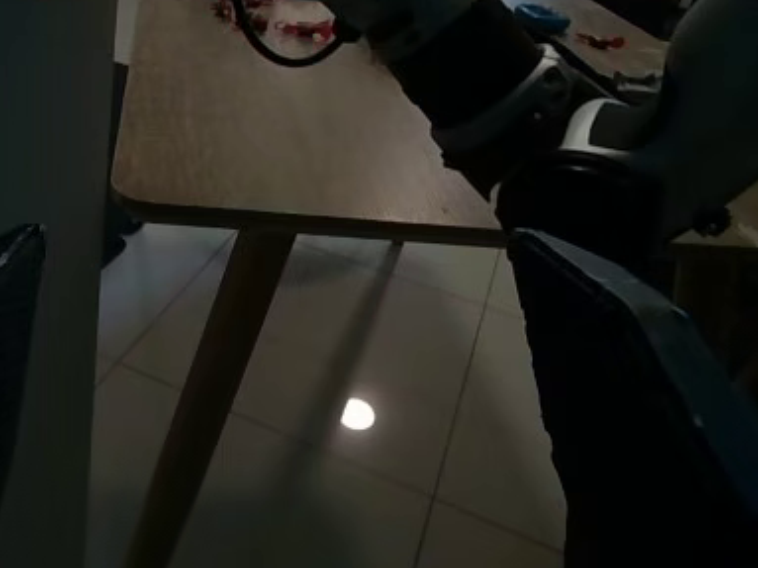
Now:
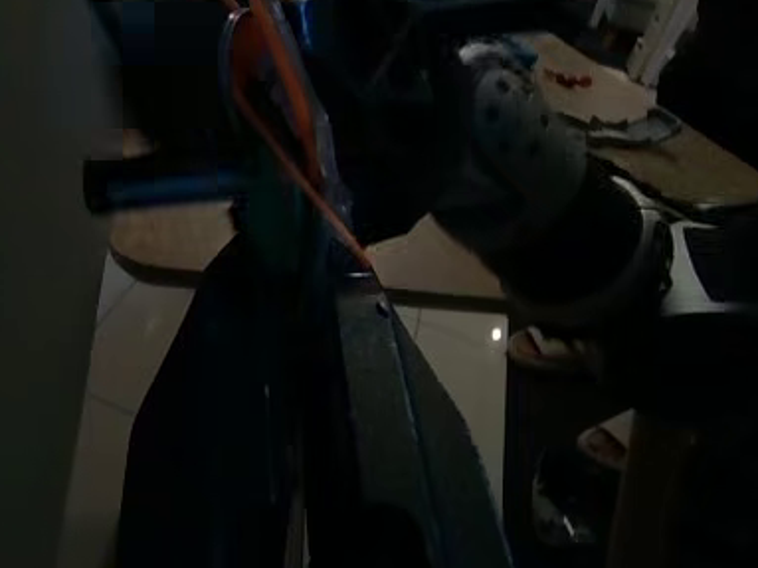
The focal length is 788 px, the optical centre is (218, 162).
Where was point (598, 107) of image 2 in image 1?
[625, 65]
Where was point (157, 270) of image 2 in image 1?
[155, 209]
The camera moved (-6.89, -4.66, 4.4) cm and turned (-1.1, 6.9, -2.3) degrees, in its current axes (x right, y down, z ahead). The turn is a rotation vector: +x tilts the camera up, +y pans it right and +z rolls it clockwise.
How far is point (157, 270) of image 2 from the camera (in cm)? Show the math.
Match in image 1: (155, 209)
Lens distortion: small
With the camera's turn undone = (155, 209) rotated by (1.1, -6.9, 2.3) degrees = (57, 190)
Shift in x = 57 - 157 = -100 px
Pixels from centre = 57 - 218 = -161 px
Depth = (focal length * move right - pixels from centre * move ahead) / shift = (788 * (-6.89) - (-161) * 4.4) / (-100) = (-5429.32 - (-708.4)) / (-100) = -4720.92 / (-100) = 47.2 cm
